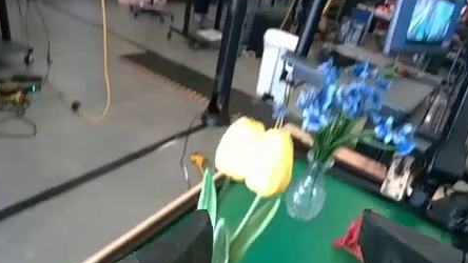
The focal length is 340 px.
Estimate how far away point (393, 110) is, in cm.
100.5
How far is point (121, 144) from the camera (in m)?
2.31
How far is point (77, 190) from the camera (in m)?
1.85
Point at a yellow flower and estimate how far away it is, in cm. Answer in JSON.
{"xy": [235, 152], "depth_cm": 26.1}
